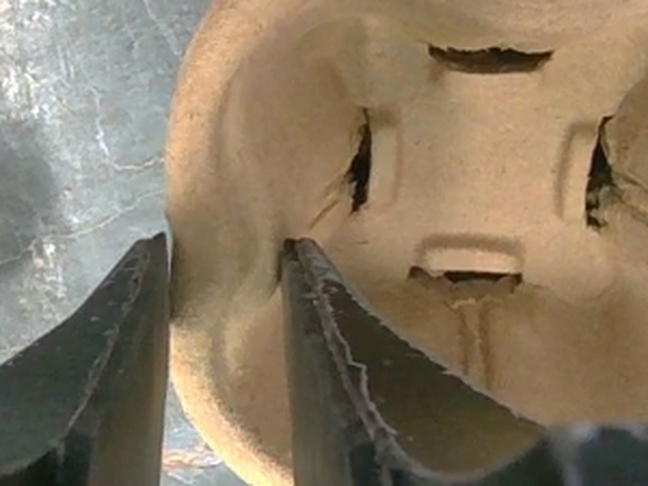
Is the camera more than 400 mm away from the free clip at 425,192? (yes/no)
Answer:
I don't see a free clip.
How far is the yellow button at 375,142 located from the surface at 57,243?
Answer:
I can't answer that: there isn't a yellow button in the photo.
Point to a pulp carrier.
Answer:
534,171
